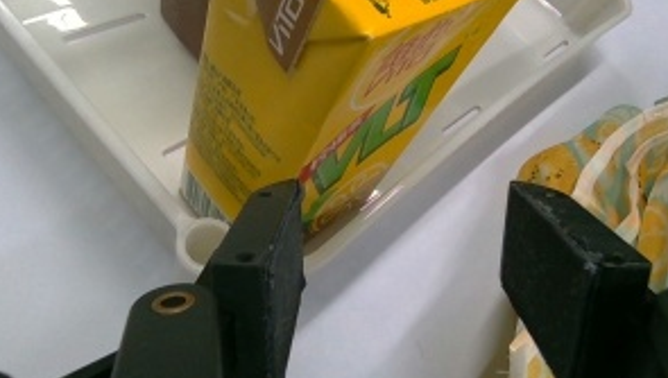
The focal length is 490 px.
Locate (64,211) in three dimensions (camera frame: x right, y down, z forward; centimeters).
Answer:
(-8.8, 0.8, 16.3)

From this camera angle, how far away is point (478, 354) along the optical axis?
18.2 centimetres

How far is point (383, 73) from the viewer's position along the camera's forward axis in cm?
10.6

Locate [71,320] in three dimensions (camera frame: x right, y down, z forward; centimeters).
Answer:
(-7.8, 3.9, 14.7)

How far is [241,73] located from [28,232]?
9.6 centimetres

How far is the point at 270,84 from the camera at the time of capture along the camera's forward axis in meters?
0.107

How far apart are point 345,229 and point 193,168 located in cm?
5.0

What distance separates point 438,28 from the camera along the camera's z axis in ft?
0.341

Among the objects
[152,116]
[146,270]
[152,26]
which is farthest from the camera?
[152,26]

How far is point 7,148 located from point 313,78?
0.128m

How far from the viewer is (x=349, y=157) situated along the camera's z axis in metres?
0.144

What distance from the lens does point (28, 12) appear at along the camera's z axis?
0.198 metres

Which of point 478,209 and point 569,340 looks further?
point 478,209

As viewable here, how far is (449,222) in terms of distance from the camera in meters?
0.212

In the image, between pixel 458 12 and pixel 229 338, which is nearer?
pixel 229 338

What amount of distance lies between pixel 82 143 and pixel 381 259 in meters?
0.115

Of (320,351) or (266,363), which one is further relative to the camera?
(320,351)

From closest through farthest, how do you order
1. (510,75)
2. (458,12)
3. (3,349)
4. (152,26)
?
(458,12) → (3,349) → (152,26) → (510,75)

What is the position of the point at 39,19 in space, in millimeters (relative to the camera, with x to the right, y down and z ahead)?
(-114, -66, 198)

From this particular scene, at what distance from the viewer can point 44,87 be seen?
0.170 metres

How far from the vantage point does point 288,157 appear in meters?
0.115

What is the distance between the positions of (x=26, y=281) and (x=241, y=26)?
0.345 ft

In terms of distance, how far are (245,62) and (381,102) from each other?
0.035 m
